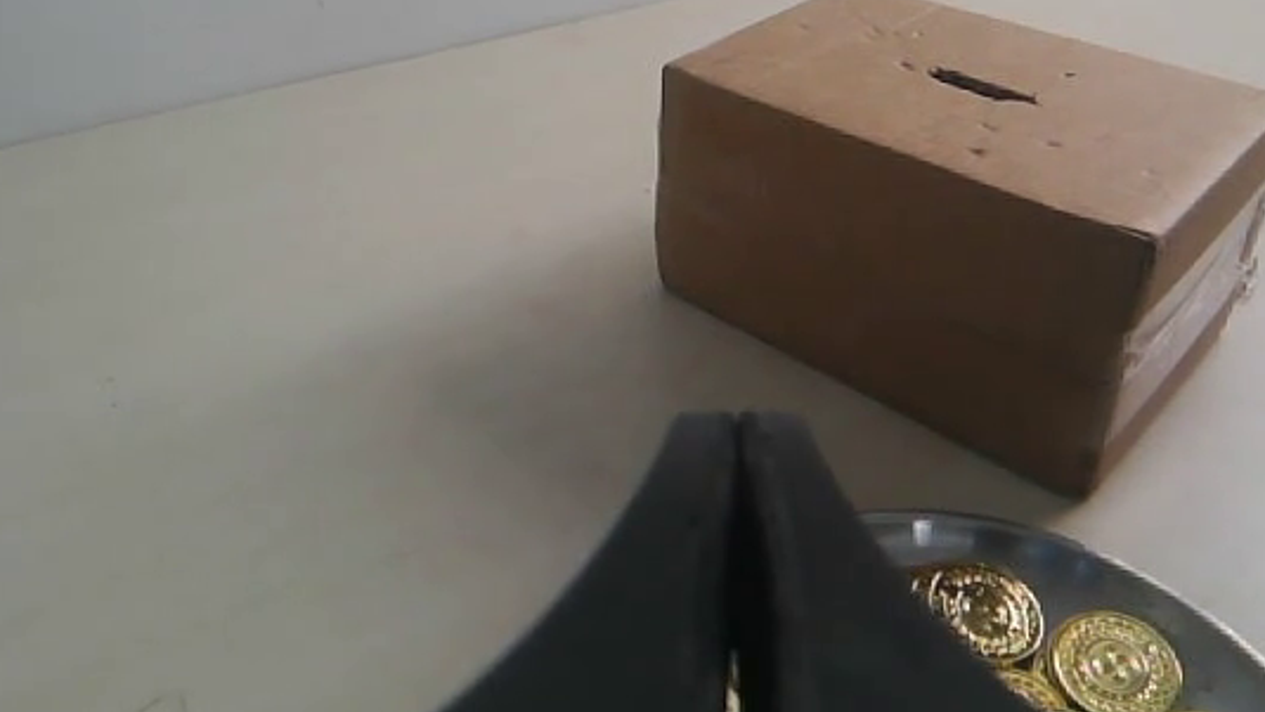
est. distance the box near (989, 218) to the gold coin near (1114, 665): 134 millimetres.
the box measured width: 227 millimetres.
